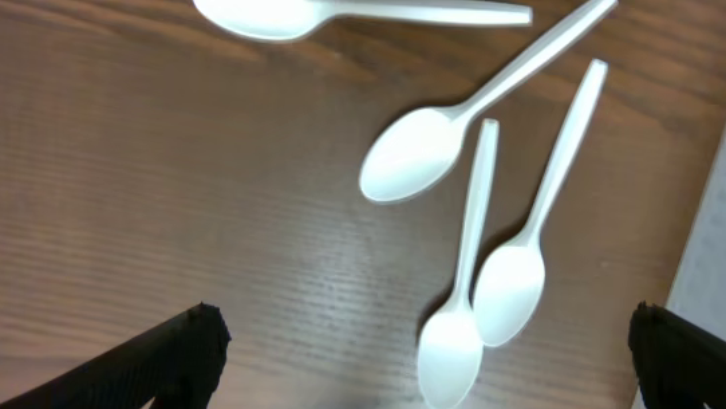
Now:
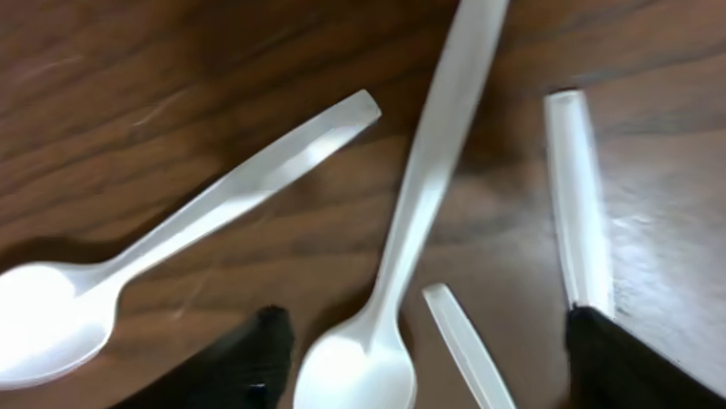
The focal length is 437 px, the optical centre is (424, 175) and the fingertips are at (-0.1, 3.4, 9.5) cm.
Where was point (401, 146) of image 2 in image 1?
[526, 41]
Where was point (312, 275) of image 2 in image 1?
[437, 76]
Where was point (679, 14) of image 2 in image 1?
[654, 60]
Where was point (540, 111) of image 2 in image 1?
[588, 64]
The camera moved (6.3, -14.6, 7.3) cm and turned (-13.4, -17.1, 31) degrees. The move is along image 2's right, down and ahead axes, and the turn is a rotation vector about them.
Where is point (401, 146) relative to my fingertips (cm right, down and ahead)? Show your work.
In image 1: (526, 41)
Lens distortion: small
With the camera's turn undone = (526, 41) rotated by (13.4, 17.1, -31) degrees = (555, -181)
Parallax in y = -181 - 146 = -327 px
Pixels from centre = -181 - 175 = -356 px
Depth = (focal length * move down - pixels from centre * move ahead) / parallax = (437 * (-14.6) - (-356) * 7.3) / (-327) = (-6380.2 - (-2598.8)) / (-327) = -3781.4 / (-327) = 11.6 cm
Right of the camera = (x - centre x) * depth / focal length = (401 - 424) * 11.6 / 437 = -0.6 cm
Down from the camera = (y - centre y) * depth / focal length = (146 - 175) * 11.6 / 437 = -0.8 cm
From the fingertips = (right, down, depth) - fingertips = (-0.6, -0.8, 11.6) - (-0.1, 3.4, 9.5) = (-0.5, -4.2, 2.1) cm
Between the fingers? no
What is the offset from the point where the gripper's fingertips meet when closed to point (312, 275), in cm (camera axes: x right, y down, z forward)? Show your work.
In image 1: (437, 76)
Lens distortion: small
With the camera's turn undone = (437, 76) rotated by (13.4, 17.1, -31) degrees = (482, -70)
Parallax in y = -70 - 275 = -345 px
Pixels from centre = -70 - 175 = -245 px
Depth = (focal length * move down - pixels from centre * move ahead) / parallax = (437 * (-14.6) - (-245) * 7.3) / (-345) = (-6380.2 - (-1788.5)) / (-345) = -4591.7 / (-345) = 13.3 cm
Right of the camera = (x - centre x) * depth / focal length = (312 - 424) * 13.3 / 437 = -3.4 cm
Down from the camera = (y - centre y) * depth / focal length = (275 - 175) * 13.3 / 437 = 3.0 cm
From the fingertips = (right, down, depth) - fingertips = (-3.4, 3.0, 13.3) - (-0.1, 3.4, 9.5) = (-3.3, -0.4, 3.8) cm
Between the fingers? no
